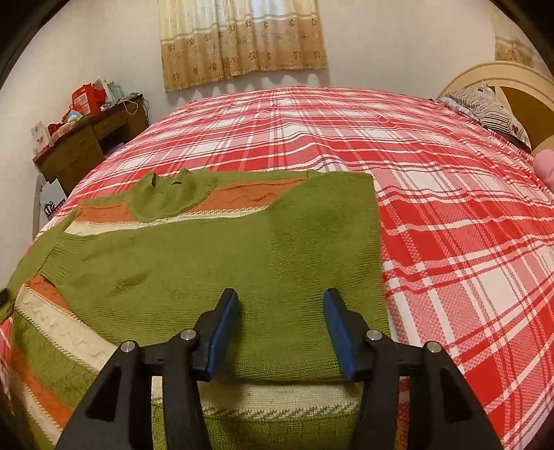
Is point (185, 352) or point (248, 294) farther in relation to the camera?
point (248, 294)

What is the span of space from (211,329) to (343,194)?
128 millimetres

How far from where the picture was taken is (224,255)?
0.15m

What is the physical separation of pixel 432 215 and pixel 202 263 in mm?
213

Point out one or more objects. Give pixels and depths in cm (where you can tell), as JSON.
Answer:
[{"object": "plaid bed", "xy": [450, 208], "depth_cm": 17.7}, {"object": "curtain", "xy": [242, 38]}, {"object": "striped sweater", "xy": [215, 263], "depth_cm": 14.4}]

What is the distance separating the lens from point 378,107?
515 mm

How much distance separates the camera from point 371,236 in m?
0.13

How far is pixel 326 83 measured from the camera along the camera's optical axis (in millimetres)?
1570

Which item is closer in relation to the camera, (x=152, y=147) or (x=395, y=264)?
(x=395, y=264)

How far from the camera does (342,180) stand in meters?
0.16

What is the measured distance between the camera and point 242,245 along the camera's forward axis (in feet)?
0.50

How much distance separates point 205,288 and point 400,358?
116mm

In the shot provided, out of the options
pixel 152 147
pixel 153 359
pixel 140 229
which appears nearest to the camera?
pixel 153 359

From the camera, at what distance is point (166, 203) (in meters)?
0.21

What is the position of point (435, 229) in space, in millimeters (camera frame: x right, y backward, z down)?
(145, -158, -9)

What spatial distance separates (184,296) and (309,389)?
9.4 cm

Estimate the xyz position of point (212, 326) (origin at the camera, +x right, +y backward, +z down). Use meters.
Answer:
(-0.028, -0.081, 0.037)

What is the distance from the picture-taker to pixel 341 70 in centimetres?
145.2
